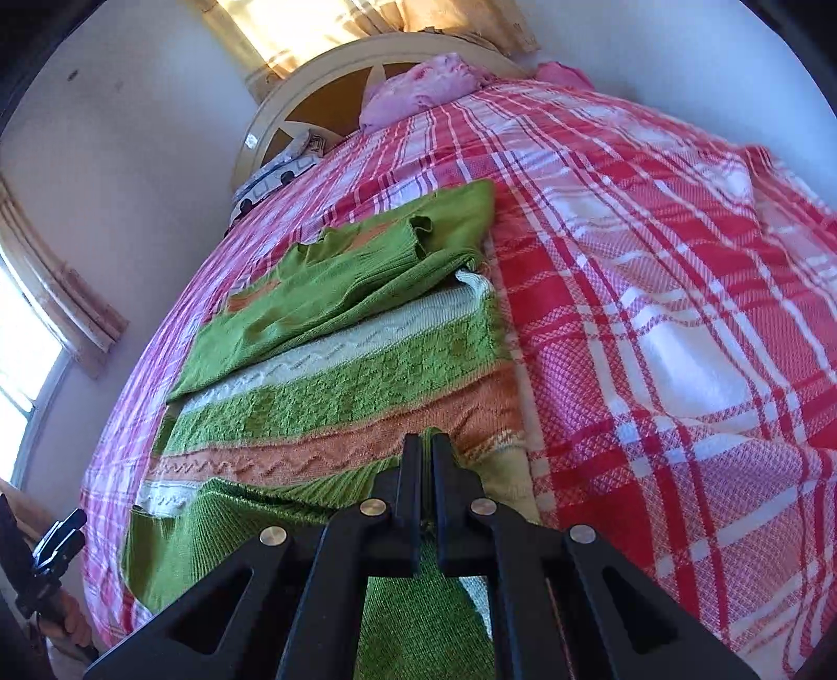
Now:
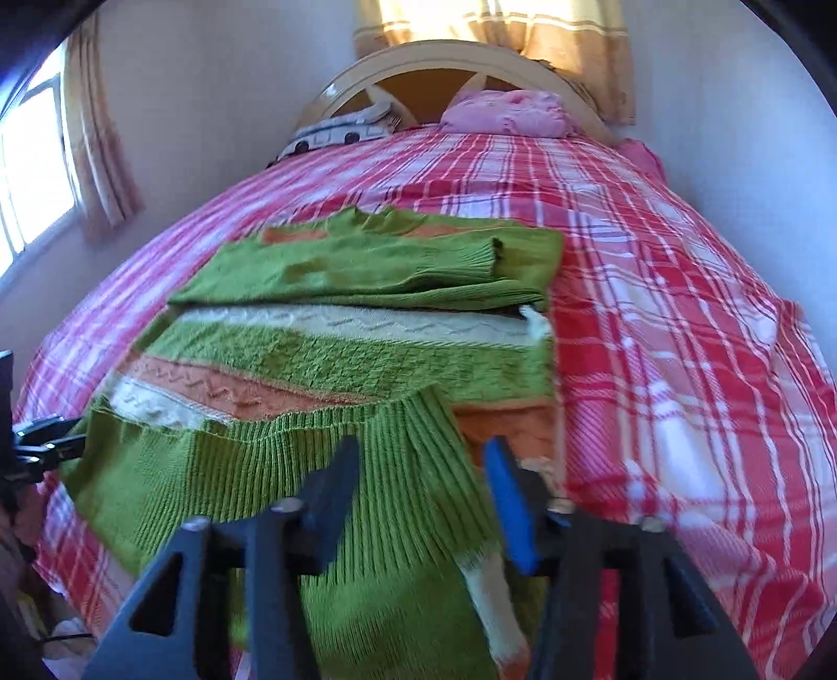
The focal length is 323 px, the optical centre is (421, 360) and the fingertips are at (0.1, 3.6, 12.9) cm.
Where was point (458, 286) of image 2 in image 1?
[389, 281]
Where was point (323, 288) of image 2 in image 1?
[278, 337]
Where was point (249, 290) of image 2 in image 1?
[223, 364]
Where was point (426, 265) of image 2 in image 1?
[361, 274]
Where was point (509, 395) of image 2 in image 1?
[458, 374]
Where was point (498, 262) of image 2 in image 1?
[427, 239]
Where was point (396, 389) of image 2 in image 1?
[356, 409]
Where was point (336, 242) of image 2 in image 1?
[285, 286]
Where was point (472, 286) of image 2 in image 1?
[401, 276]
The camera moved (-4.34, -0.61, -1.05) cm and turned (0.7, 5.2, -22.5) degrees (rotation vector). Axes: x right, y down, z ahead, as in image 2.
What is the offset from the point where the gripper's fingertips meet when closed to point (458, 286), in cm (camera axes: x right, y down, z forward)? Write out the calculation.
Match in image 1: (389, 281)
Lens distortion: small
Corrected for the turn = (389, 281) rotated by (-0.7, -5.2, 22.5) degrees = (392, 272)
Disparity in x = 392 - 458 = -66 px
Pixels from centre = 392 - 421 = -29 px
Depth = (focal length * move right - pixels from centre * move ahead) / disparity = (323 * (-4.34) - (-29) * (-1.05)) / (-66) = (-1401.82 - 30.45) / (-66) = -1432.27 / (-66) = 21.7 cm
Right of the camera = (x - centre x) * depth / focal length = (458 - 421) * 21.7 / 323 = 2.5 cm
Down from the camera = (y - centre y) * depth / focal length = (286 - 360) * 21.7 / 323 = -5.0 cm
From the fingertips = (right, down, depth) - fingertips = (2.5, -5.0, 21.7) - (0.1, 3.6, 12.9) = (2.4, -8.6, 8.8) cm
Is that point where the fingertips would close? no
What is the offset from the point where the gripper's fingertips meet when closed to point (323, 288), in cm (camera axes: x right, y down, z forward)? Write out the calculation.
Match in image 1: (278, 337)
Lens distortion: too large to triangulate
Depth ≈ 24.1 cm
Right of the camera ≈ -7.8 cm
Down from the camera ≈ -5.6 cm
From the fingertips = (right, down, depth) - fingertips = (-7.8, -5.6, 24.1) - (0.1, 3.6, 12.9) = (-7.9, -9.2, 11.2) cm
Is that point where the fingertips would close? no
